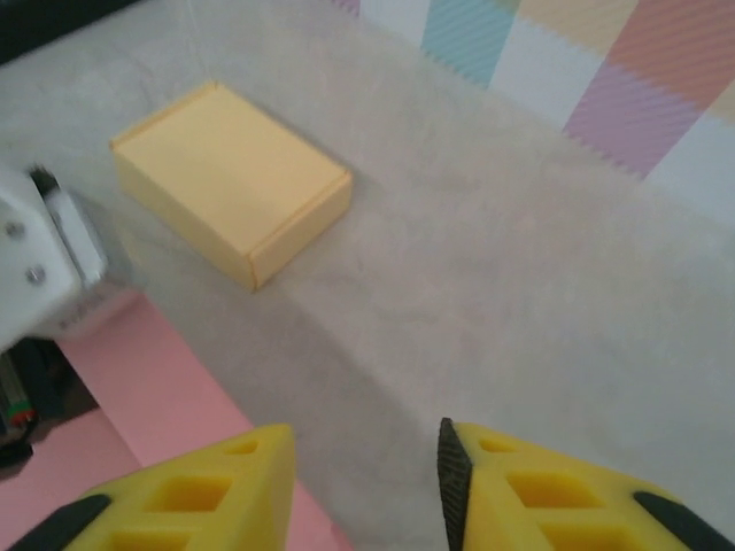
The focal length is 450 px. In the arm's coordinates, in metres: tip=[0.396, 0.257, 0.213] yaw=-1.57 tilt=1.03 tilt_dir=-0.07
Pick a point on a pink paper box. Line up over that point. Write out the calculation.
Pink paper box: pixel (149, 379)
Going straight down, the gripper lands at: (330, 520)
Error right in the image ≈ -0.079 m
Error up in the image ≈ 0.042 m
Image right, in the arm's axes = (cos(yaw), sin(yaw)) = (cos(-1.57), sin(-1.57)) = (0.001, -1.000)
Image up, in the arm's axes = (-sin(yaw), cos(yaw)) = (1.000, 0.001)
Move = error right × image right + error up × image up = -0.079 × (0.001, -1.000) + 0.042 × (1.000, 0.001) = (0.042, 0.079) m
New position = tip + move = (0.396, 0.257) + (0.042, 0.079) = (0.438, 0.336) m
Distance to move = √(0.042² + 0.079²) = 0.089 m
Lined up before moving (within 0.02 m)? 0.089 ≥ 0.02, so no
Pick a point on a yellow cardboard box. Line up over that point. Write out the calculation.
Yellow cardboard box: pixel (224, 172)
Going straight down, the gripper lands at: (330, 520)
Error right in the image ≈ -0.087 m
Error up in the image ≈ 0.219 m
Image right, in the arm's axes = (cos(yaw), sin(yaw)) = (cos(-1.57), sin(-1.57)) = (0.001, -1.000)
Image up, in the arm's axes = (-sin(yaw), cos(yaw)) = (1.000, 0.001)
Move = error right × image right + error up × image up = -0.087 × (0.001, -1.000) + 0.219 × (1.000, 0.001) = (0.219, 0.087) m
New position = tip + move = (0.396, 0.257) + (0.219, 0.087) = (0.615, 0.344) m
Distance to move = √(0.219² + 0.087²) = 0.236 m
Lined up before moving (within 0.02 m)? 0.236 ≥ 0.02, so no
